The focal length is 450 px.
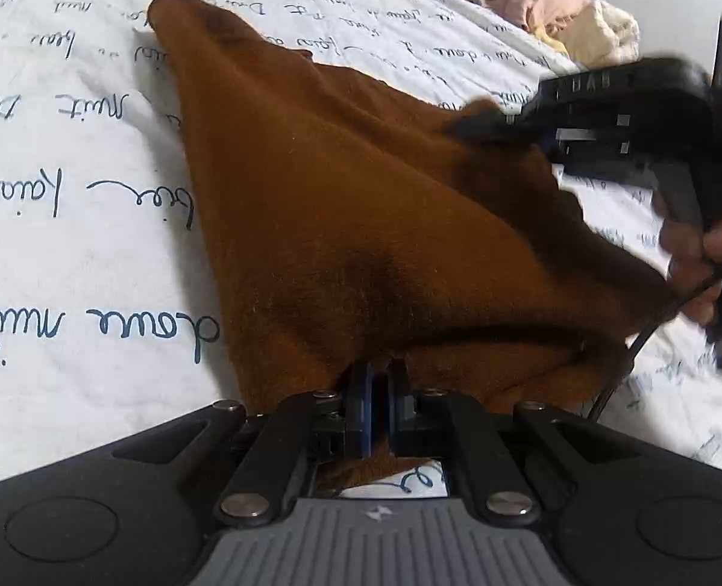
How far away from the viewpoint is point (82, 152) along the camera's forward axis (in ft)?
0.579

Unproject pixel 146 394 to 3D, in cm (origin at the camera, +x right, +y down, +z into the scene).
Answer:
(-6.9, 3.4, 13.2)

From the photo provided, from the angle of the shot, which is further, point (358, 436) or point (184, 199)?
point (184, 199)

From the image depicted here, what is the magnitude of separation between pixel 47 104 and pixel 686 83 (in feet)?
1.023

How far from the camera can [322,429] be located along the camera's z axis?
96 mm

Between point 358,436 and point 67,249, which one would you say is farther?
point 67,249

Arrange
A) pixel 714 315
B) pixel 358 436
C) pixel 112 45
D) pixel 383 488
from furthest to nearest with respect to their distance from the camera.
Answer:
pixel 112 45 → pixel 714 315 → pixel 383 488 → pixel 358 436

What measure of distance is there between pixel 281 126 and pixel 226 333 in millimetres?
93

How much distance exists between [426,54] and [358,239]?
364 mm

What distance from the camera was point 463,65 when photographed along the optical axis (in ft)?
1.452

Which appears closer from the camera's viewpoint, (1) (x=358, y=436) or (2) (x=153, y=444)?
(2) (x=153, y=444)

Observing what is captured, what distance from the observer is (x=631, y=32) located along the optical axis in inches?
31.23

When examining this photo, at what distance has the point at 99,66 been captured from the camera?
0.212 m

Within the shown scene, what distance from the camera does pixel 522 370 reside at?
178 mm

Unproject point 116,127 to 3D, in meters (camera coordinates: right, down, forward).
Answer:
(-0.125, -0.081, 0.194)

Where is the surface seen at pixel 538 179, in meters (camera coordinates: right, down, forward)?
(0.098, -0.062, 0.230)

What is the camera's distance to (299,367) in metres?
0.142

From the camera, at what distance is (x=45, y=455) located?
0.346 ft

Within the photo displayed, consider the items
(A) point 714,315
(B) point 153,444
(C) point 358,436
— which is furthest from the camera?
(A) point 714,315

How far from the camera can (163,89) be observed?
224 mm

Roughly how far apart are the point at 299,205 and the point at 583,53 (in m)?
0.958

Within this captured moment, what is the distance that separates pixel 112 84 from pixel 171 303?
15.1 centimetres
